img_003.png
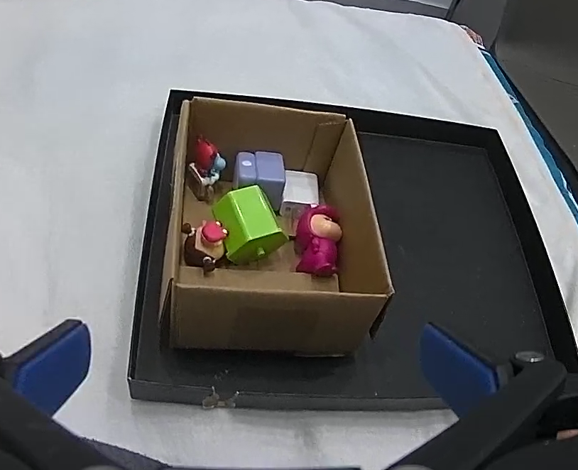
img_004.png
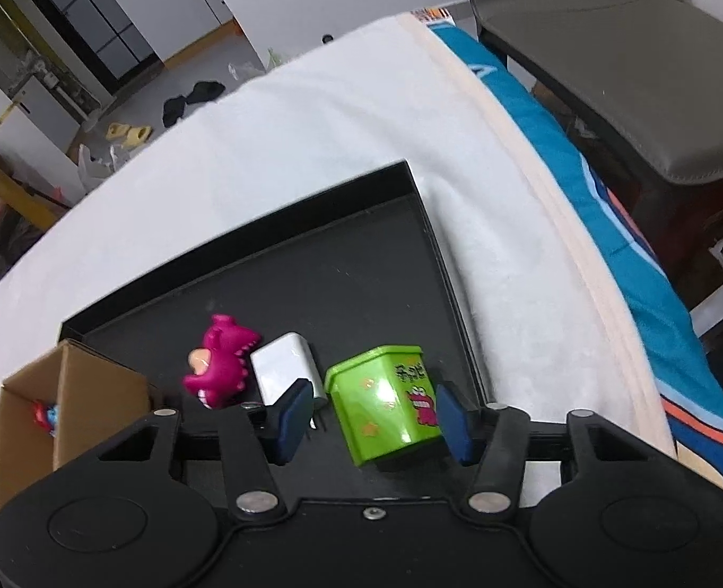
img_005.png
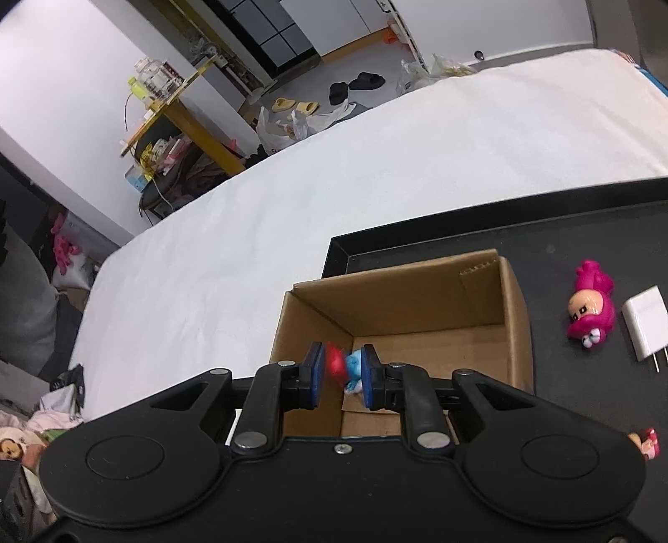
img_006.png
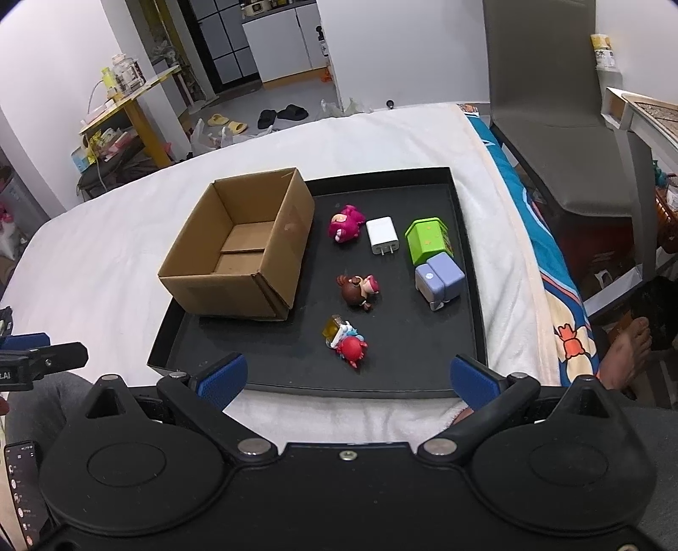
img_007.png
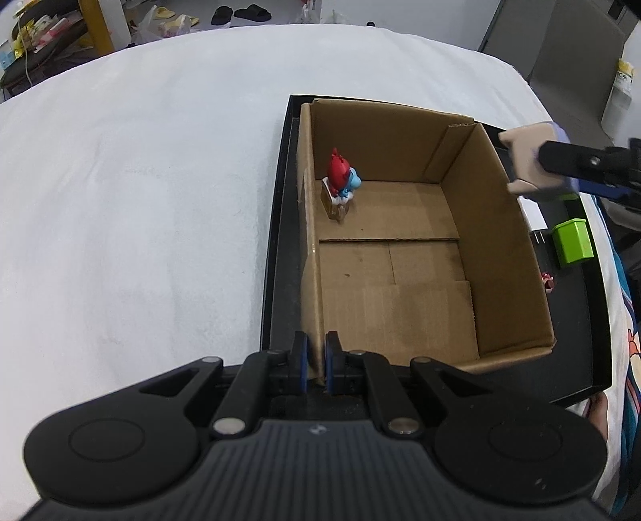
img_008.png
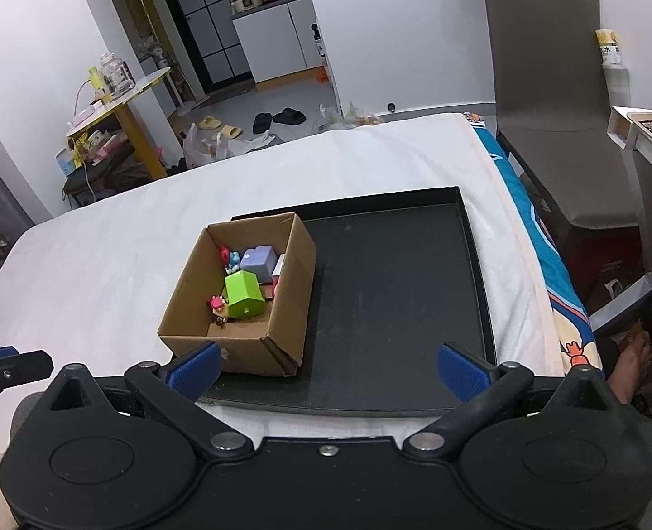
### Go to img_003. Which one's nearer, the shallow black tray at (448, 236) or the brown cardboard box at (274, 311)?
I'd say the brown cardboard box.

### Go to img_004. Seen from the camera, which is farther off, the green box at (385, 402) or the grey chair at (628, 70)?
The farther one is the grey chair.

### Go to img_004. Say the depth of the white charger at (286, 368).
Around 0.232 m.

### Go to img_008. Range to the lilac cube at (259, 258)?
Maybe 0.465 m.

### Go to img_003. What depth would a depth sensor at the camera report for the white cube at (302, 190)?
The white cube at (302, 190) sits about 0.496 m away.

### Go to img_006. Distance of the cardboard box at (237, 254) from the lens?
0.462 m from the camera.

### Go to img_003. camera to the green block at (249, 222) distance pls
Somewhere near 0.428 m.

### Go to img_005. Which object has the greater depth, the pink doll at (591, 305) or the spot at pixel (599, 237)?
The more distant is the spot at pixel (599, 237).

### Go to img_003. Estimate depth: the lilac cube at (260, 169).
About 0.475 m from the camera.

